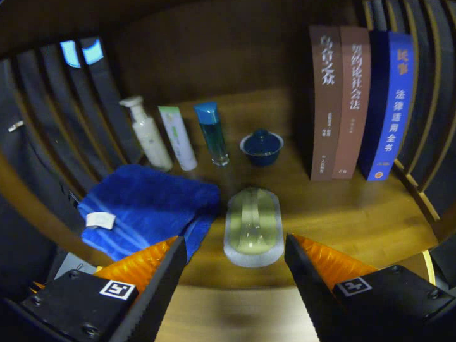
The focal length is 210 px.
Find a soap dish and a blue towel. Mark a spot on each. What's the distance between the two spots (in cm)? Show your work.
Soap dish: at (253, 227), depth: about 20.9 cm
Blue towel: at (148, 208), depth: about 24.1 cm
Gap in the image plane: about 13.1 cm
Depth gap = 24.1 - 20.9 = 3.2 cm
Distance = sqrt(gap in the image plane^2 + depth gap^2) = sqrt(13.1^2 + 3.2^2) = 13.5 cm
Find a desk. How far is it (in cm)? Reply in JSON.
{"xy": [363, 218], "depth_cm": 23.8}
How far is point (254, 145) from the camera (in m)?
0.351
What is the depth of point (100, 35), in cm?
27.8
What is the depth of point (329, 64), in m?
0.198
